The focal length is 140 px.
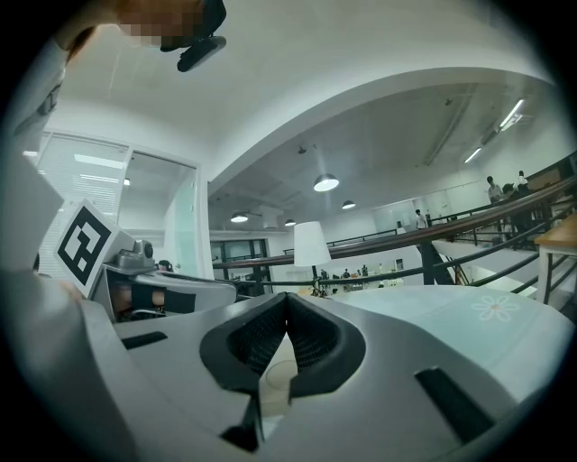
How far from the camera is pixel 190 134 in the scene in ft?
5.093

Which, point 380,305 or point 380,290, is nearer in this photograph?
point 380,305

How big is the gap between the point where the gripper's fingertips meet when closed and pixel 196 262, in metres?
1.728

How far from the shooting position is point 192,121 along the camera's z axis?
1.578m

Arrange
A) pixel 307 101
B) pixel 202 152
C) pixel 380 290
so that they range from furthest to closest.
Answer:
pixel 202 152, pixel 307 101, pixel 380 290

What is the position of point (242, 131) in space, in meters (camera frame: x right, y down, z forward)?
(-0.568, -1.218, 1.459)

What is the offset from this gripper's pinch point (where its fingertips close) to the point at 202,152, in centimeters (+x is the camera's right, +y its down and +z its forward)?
(-127.5, -119.4, 158.4)

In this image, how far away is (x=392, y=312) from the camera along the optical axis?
0.353 m

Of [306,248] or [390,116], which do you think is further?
[390,116]

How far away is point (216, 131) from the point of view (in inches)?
75.94

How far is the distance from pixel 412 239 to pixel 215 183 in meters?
2.242

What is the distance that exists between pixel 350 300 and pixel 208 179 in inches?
82.79

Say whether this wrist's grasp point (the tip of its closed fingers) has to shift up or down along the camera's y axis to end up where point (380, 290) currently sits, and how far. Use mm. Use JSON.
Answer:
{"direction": "down", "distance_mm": 244}

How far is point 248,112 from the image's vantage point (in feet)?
4.816

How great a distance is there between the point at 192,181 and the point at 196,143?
24.03 inches

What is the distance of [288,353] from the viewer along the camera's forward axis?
24.4cm

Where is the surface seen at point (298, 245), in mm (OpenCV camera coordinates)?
(43, 71, 549)

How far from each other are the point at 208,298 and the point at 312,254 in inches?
17.00

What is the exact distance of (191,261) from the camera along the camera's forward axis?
152.1cm

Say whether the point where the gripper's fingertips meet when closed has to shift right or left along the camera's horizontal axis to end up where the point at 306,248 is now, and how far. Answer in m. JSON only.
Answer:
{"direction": "right", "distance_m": 0.080}

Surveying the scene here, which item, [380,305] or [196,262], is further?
[196,262]

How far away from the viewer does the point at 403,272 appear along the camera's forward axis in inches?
25.87

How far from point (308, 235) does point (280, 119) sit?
4.029 ft

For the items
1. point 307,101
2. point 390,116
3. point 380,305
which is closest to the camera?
point 380,305

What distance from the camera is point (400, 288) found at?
500 mm

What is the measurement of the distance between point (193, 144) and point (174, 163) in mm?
431

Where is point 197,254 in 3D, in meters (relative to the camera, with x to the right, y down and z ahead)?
(-1.061, 0.301, 1.424)
